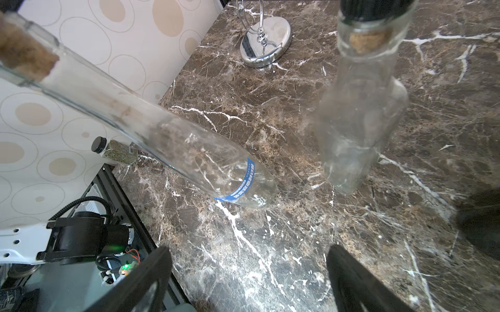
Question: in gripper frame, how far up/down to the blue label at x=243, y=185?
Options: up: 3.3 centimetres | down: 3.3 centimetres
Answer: down: 3.3 centimetres

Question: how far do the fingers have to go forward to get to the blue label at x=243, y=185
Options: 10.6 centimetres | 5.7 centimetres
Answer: 10.6 centimetres

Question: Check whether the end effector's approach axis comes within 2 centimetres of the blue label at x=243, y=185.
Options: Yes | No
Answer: No

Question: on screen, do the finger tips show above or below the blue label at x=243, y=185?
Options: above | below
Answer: below

